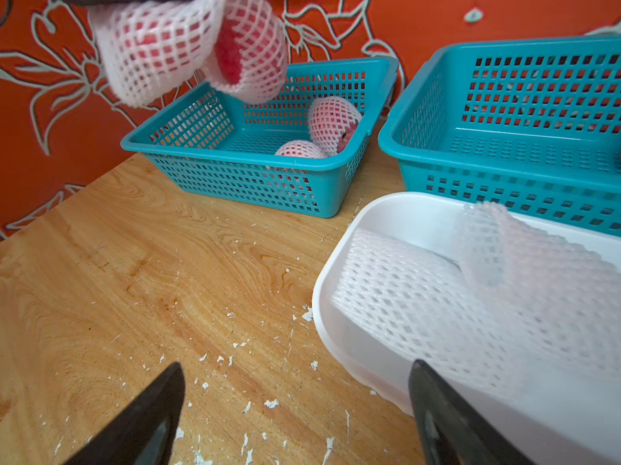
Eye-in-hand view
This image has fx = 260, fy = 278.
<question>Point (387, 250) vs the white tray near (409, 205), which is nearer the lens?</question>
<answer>Point (387, 250)</answer>
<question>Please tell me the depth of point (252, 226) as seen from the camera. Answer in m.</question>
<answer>0.360 m</answer>
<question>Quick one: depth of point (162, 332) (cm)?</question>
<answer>27.5 cm</answer>
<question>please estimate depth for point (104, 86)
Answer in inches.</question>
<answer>21.6 in</answer>
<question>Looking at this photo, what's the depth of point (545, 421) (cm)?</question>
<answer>18.4 cm</answer>
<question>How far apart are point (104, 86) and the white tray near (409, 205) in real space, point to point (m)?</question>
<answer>0.683 m</answer>
